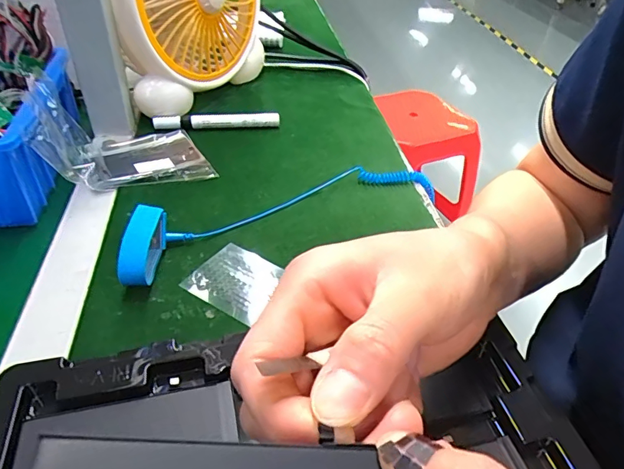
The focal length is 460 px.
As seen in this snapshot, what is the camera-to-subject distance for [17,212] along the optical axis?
386 mm

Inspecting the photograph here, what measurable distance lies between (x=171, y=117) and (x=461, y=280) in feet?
1.421

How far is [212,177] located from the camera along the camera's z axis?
0.463 metres

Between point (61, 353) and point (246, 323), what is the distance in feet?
0.402

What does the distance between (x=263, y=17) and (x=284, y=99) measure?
0.124 m

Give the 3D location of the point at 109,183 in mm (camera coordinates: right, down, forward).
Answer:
(-185, -47, 421)

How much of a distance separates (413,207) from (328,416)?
329 millimetres

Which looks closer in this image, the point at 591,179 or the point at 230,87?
the point at 591,179

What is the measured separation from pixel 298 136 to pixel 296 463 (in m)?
0.457

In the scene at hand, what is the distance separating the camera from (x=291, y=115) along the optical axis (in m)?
0.564

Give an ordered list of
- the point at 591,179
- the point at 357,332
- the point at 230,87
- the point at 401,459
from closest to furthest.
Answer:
1. the point at 401,459
2. the point at 357,332
3. the point at 591,179
4. the point at 230,87

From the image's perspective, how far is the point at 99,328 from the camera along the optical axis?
31.7 centimetres

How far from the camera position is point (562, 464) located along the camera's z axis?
8.34 inches

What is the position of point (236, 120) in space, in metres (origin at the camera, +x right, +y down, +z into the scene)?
(-0.087, -0.132, 0.534)

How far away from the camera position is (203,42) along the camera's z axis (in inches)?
23.11

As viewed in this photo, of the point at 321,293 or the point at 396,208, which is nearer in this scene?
the point at 321,293

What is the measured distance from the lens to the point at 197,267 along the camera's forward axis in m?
0.366

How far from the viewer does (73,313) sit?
326mm

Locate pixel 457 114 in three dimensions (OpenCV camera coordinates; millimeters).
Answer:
(394, -324, 1241)

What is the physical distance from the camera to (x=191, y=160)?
46.9 centimetres

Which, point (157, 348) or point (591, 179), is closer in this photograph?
point (157, 348)

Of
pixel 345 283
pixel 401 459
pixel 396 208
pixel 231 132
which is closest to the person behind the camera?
pixel 401 459

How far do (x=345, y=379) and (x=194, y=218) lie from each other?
30.4 centimetres
